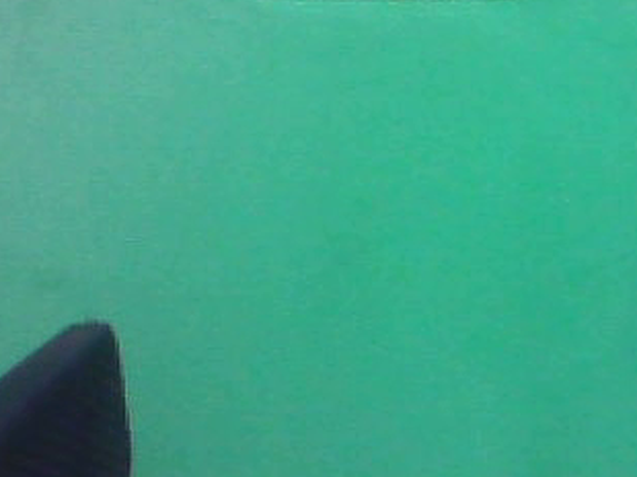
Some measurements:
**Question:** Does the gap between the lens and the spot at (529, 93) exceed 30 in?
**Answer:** No.

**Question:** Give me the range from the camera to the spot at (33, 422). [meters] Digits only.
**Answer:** 0.101

